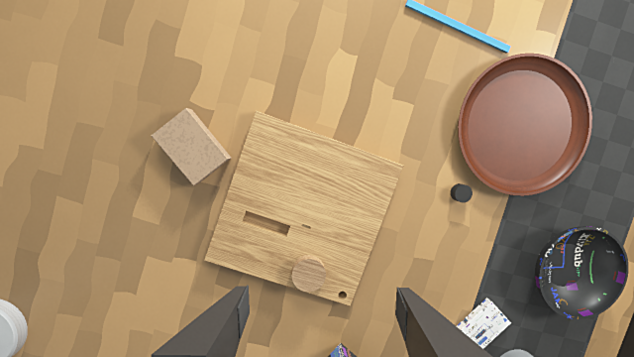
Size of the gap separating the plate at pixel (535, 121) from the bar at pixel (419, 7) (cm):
1.1
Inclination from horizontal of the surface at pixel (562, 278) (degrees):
0
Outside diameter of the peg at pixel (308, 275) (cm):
4.6
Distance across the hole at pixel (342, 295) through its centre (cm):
1.2
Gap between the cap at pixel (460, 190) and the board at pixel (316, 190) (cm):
8.5
